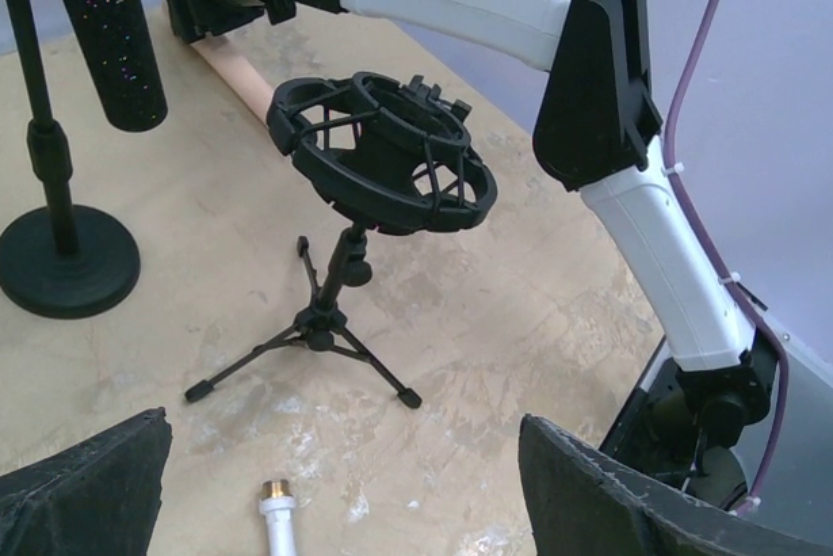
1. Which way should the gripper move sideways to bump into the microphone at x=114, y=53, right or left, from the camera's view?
Left.
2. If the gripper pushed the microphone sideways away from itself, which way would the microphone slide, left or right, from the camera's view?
Left.
